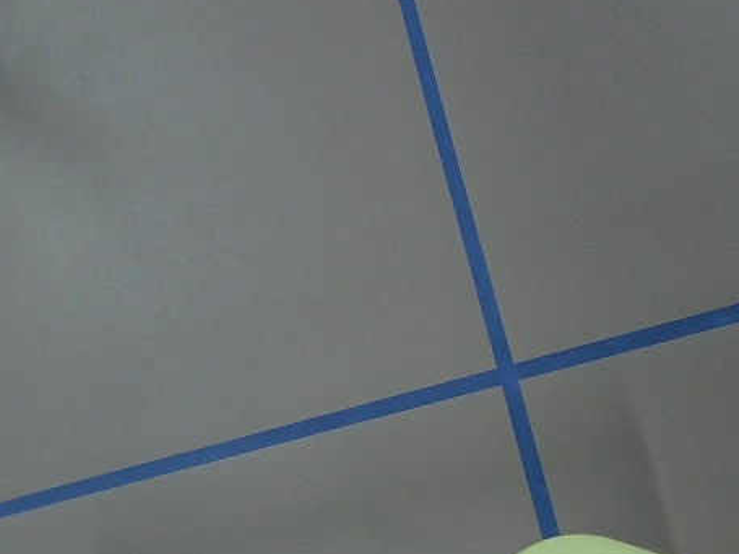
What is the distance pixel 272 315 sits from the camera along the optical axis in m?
0.473

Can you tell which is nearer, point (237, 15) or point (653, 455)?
point (653, 455)

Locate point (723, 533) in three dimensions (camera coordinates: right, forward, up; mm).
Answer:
(184, 373, -133)

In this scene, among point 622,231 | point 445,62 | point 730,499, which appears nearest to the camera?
point 730,499

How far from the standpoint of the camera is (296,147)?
491 mm

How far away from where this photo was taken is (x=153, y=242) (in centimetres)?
50.9

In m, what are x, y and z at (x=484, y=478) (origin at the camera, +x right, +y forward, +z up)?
(0.065, 0.415, -0.113)

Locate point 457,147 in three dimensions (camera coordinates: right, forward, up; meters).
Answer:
(0.053, 0.459, 0.078)

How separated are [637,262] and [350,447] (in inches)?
7.74

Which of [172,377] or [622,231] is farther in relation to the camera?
[172,377]

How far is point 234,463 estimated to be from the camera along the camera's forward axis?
0.462 meters

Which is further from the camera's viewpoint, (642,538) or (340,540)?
(340,540)

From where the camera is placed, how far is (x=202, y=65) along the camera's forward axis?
52.4cm

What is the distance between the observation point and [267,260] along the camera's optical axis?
48.2 centimetres

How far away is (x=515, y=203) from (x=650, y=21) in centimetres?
13.2

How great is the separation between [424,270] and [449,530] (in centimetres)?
15.1

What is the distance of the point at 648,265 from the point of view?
0.412m

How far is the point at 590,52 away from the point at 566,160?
0.218ft

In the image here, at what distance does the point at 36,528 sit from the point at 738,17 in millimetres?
529

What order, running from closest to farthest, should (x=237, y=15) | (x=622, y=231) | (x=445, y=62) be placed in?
1. (x=622, y=231)
2. (x=445, y=62)
3. (x=237, y=15)

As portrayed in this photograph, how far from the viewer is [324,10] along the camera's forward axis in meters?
0.505

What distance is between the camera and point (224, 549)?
0.452 metres

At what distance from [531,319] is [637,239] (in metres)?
0.074
